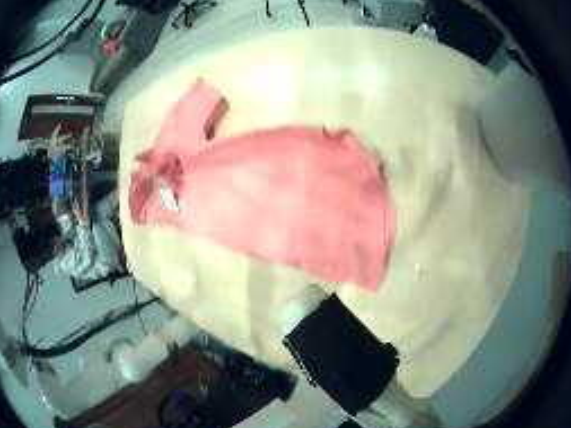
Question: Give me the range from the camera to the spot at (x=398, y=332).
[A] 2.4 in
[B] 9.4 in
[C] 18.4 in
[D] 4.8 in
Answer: B

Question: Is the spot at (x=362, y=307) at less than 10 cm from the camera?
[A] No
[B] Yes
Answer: A

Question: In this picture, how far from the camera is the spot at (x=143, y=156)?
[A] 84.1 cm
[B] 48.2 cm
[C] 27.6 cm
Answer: C

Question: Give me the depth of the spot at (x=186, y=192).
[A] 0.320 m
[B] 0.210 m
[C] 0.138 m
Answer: A

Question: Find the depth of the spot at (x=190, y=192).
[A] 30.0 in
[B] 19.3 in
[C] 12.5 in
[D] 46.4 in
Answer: C

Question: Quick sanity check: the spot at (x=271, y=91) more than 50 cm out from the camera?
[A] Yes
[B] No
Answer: B

